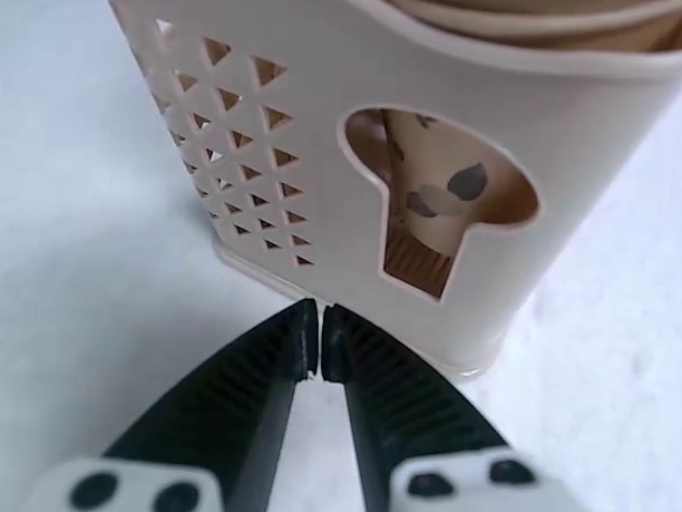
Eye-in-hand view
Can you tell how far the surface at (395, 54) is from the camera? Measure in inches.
4in
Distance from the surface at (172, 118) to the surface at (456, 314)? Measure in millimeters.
114mm
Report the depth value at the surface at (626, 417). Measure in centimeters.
20cm
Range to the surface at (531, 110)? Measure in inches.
4in
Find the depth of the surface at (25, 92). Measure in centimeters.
31cm
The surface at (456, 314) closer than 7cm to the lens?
Nope
